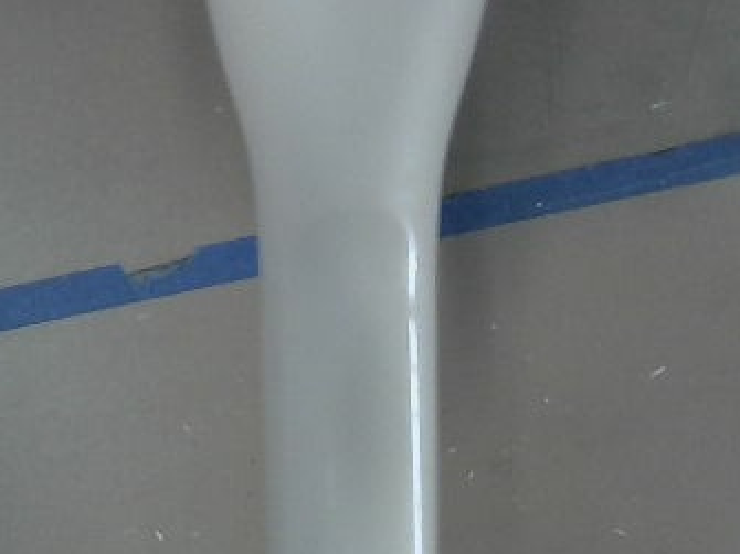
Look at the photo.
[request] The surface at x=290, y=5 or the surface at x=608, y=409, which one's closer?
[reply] The surface at x=290, y=5
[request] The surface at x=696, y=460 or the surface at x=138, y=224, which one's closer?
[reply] The surface at x=138, y=224
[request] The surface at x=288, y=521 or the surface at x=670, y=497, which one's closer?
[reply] The surface at x=288, y=521
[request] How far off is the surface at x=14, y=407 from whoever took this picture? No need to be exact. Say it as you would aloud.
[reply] Twenty-two centimetres
